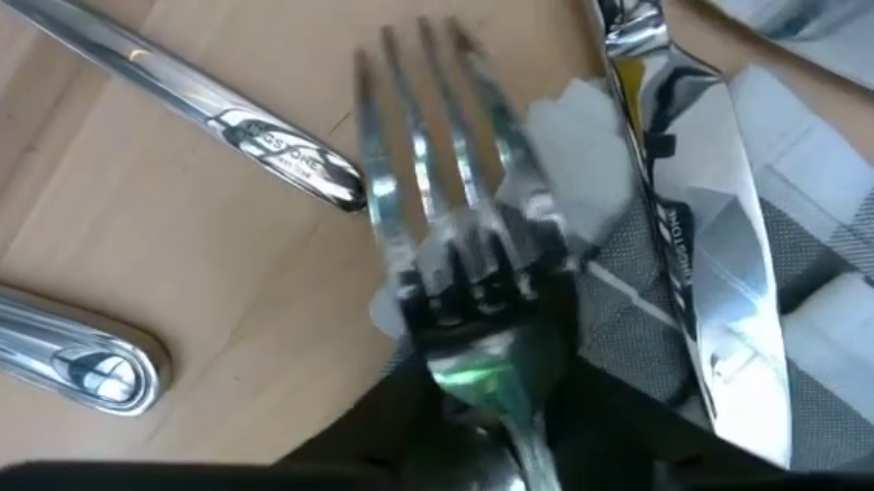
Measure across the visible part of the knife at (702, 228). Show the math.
Real size ≈ 1.9 cm
Opposite edges: (659, 241), (760, 212)
Apparent size = √((760 − 659)² + (241 − 212)²) = 105 px
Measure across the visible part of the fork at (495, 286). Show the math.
Real size ≈ 3.0 cm
Opposite edges: (403, 313), (575, 264)
Apparent size = √((575 − 403)² + (313 − 264)²) = 179 px
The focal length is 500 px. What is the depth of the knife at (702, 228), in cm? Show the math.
Distance from the camera = focal length × real size / apparent size = 500 × 1.9 / 105 = 9.0 cm
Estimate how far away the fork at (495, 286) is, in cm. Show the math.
Distance from the camera = focal length × real size / apparent size = 500 × 3.0 / 179 = 8.4 cm
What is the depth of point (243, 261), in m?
0.101
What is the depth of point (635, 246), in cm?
9.8
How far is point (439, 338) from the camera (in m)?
0.082
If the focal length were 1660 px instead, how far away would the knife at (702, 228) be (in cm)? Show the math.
Distance from the camera = focal length × real size / apparent size = 1660 × 1.9 / 105 = 30.0 cm
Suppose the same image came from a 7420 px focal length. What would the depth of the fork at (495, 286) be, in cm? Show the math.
Distance from the camera = focal length × real size / apparent size = 7420 × 3.0 / 179 = 124.4 cm
